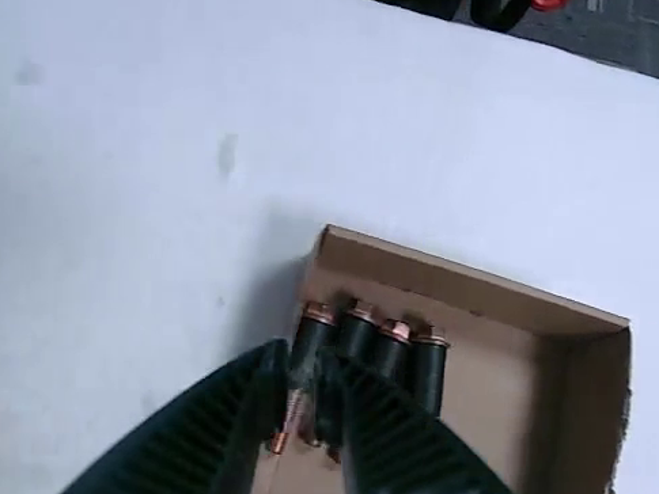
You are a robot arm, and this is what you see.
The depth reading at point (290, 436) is 11 inches.
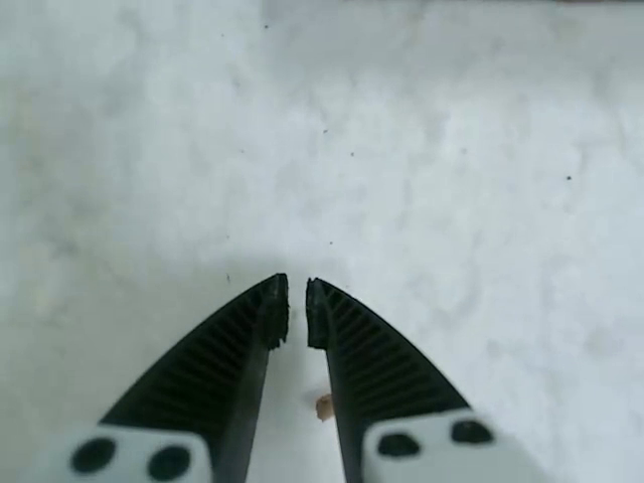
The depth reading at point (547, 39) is 5 inches.
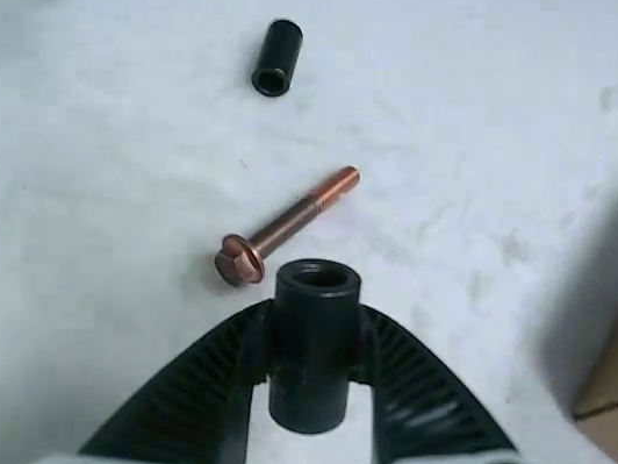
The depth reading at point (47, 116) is 8 inches.
